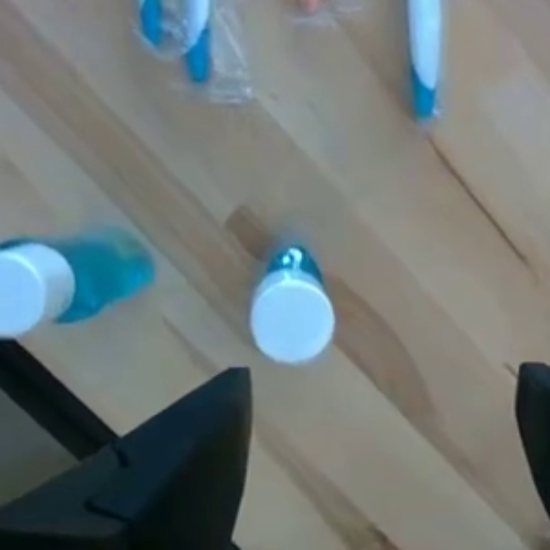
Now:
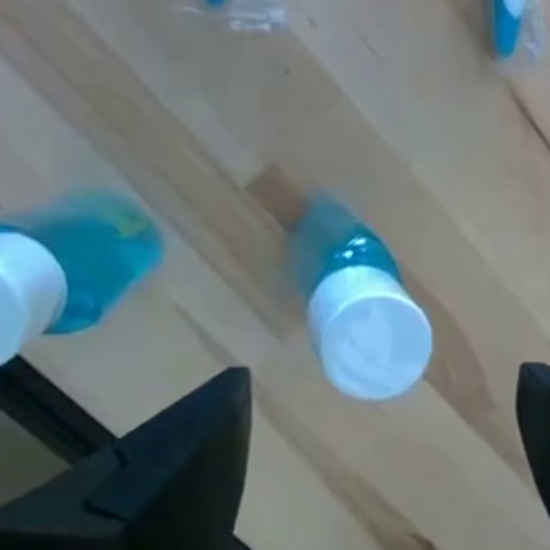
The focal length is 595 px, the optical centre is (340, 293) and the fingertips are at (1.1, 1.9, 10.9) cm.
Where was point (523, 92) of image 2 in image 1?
[443, 147]
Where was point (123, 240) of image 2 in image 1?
[122, 260]
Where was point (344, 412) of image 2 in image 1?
[308, 415]
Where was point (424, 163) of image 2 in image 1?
[366, 204]
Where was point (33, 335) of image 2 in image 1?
[47, 318]
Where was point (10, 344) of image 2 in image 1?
[32, 318]
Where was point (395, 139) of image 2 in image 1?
[342, 185]
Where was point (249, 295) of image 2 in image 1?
[225, 311]
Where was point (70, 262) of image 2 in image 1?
[79, 269]
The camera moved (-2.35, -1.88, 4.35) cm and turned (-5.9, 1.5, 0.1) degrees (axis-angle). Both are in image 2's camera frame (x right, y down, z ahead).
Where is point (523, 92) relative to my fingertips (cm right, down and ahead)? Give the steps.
Same point in image 1: (443, 147)
Lens distortion: small
With the camera's turn undone = (443, 147) rotated by (5.9, -1.5, -0.1) degrees = (430, 81)
Shift in x = 430 - 523 = -93 px
Pixels from centre = 430 - 340 = 90 px
Depth = (focal length · move right - pixels from centre · move ahead) / shift = (595 · (-2.35) - 90 · 4.35) / (-93) = (-1398.25 - 391.5) / (-93) = -1789.75 / (-93) = 19.2 cm
Right of the camera = (x - centre x) · depth / focal length = (523 - 340) · 19.2 / 595 = 5.9 cm
Down from the camera = (y - centre y) · depth / focal length = (92 - 293) · 19.2 / 595 = -6.5 cm
Offset = (right, down, depth) - fingertips = (5.9, -6.5, 19.2) - (1.1, 1.9, 10.9) = (4.8, -8.4, 8.3) cm
Between the fingers? no
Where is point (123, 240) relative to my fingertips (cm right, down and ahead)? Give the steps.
Same point in image 1: (122, 260)
Lens distortion: small
With the camera's turn undone = (122, 260) rotated by (5.9, -1.5, -0.1) degrees = (101, 198)
Shift in y = 198 - 240 = -42 px
Pixels from centre = 198 - 293 = -95 px
Depth = (focal length · move down - pixels from centre · move ahead) / shift = (595 · (-1.88) - (-95) · 4.35) / (-42) = (-1118.6 - (-413.25)) / (-42) = -705.35 / (-42) = 16.8 cm
Right of the camera = (x - centre x) · depth / focal length = (123 - 340) · 16.8 / 595 = -6.1 cm
Down from the camera = (y - centre y) · depth / focal length = (240 - 293) · 16.8 / 595 = -1.5 cm
Offset = (right, down, depth) - fingertips = (-6.1, -1.5, 16.8) - (1.1, 1.9, 10.9) = (-7.2, -3.4, 5.9) cm
Between the fingers? no
